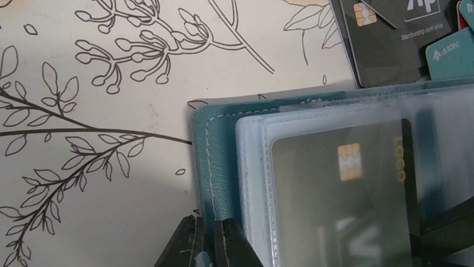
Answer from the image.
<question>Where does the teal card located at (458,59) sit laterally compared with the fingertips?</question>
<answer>right by 11.0 centimeters</answer>
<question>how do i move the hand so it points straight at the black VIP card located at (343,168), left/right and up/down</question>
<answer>right by 4.2 centimeters and up by 1.0 centimeters</answer>
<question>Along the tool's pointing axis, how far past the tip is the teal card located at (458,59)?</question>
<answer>approx. 7.6 centimeters</answer>
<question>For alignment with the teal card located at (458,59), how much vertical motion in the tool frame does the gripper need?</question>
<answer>up by 2.9 centimeters</answer>
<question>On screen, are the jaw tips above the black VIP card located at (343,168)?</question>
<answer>no</answer>
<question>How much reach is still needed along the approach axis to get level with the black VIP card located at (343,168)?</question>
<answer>approx. 1.9 centimeters</answer>
